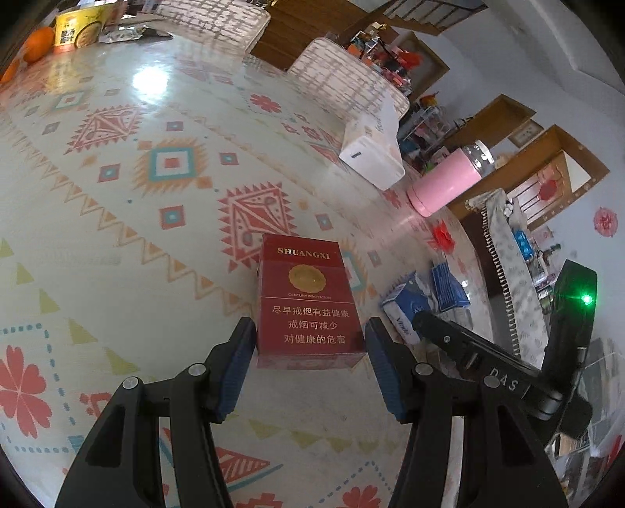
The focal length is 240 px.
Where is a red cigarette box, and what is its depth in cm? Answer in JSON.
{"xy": [309, 323], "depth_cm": 12.0}
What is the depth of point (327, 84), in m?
0.657
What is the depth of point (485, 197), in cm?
140.5
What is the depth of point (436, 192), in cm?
37.9
